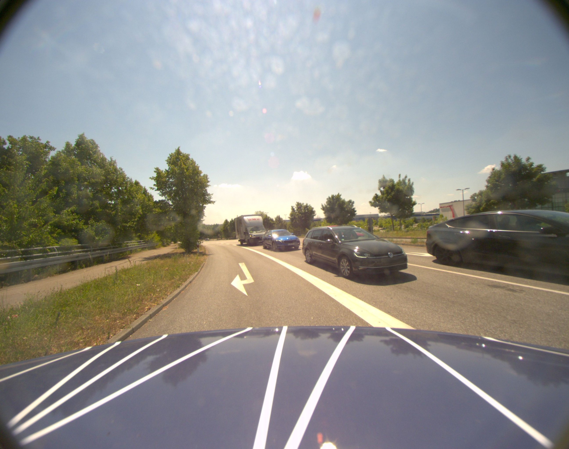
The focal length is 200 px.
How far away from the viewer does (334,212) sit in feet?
138

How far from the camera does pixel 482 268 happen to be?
5431 mm

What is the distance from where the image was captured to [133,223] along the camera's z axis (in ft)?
49.6

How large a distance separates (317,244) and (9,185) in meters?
12.0

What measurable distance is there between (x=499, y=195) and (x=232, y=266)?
3028cm

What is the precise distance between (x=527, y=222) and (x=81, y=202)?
1957cm

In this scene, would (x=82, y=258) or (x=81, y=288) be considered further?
(x=82, y=258)

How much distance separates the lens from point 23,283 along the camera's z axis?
7200 millimetres

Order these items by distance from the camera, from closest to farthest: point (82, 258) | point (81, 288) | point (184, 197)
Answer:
point (81, 288), point (82, 258), point (184, 197)

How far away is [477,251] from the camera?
547 centimetres

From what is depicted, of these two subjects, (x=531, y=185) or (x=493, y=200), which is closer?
(x=531, y=185)

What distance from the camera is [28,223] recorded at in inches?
313

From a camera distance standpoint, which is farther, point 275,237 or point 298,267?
point 275,237

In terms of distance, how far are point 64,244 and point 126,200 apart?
6.47 m

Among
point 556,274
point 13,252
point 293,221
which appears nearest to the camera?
point 556,274

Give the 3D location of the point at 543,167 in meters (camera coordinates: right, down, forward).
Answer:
(26.85, -6.12, 20.78)

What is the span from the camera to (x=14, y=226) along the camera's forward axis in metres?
7.13

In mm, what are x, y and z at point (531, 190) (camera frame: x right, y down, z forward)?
(24353, -3630, 19816)

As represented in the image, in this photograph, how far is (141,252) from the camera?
1962cm

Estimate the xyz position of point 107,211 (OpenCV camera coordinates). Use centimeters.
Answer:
(-1252, -111, 1406)

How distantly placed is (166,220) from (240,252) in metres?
6.93

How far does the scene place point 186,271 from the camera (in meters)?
8.02

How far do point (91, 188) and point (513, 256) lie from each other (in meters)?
19.5
